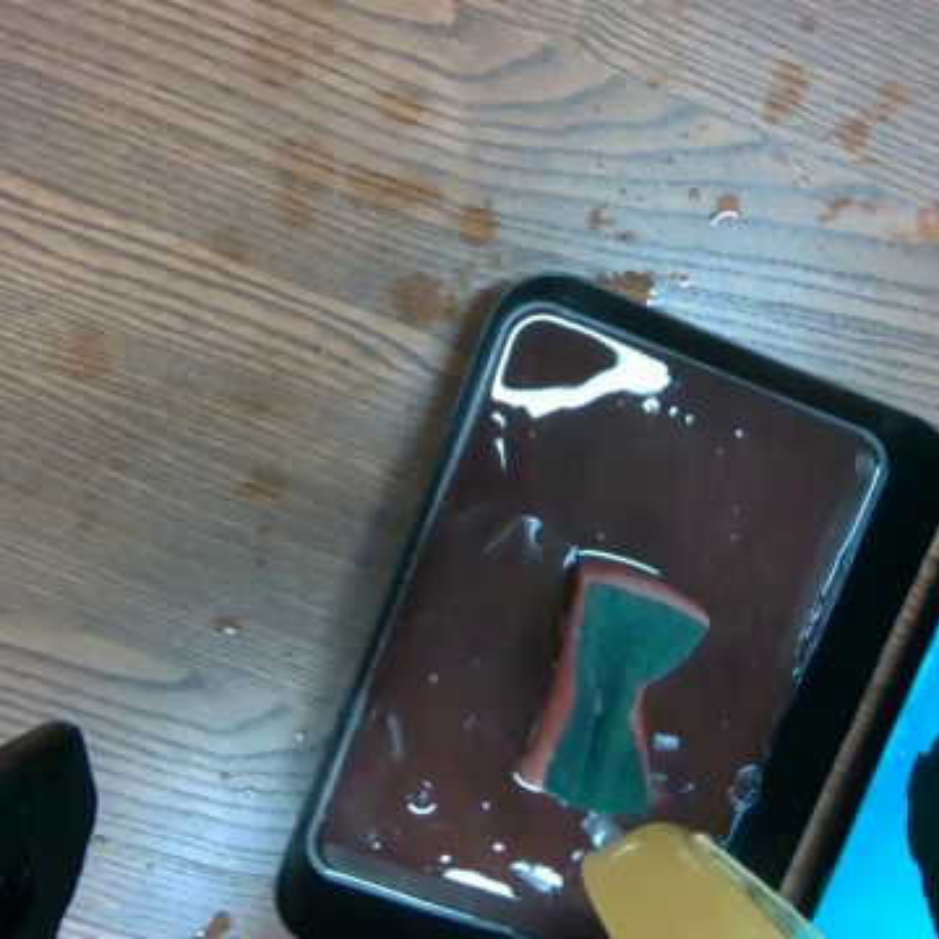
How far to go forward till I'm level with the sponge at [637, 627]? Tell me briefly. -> 197 mm or so.
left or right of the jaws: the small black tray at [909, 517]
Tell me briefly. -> Right!
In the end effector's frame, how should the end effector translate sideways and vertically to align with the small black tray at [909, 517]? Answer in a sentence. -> Shift 160 mm right and 91 mm down.
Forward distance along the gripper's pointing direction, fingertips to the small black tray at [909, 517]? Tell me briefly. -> Roughly 221 mm ahead of the tips.
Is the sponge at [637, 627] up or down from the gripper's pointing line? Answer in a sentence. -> Go down.
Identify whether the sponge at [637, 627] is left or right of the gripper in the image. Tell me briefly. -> Going by the photo, right.
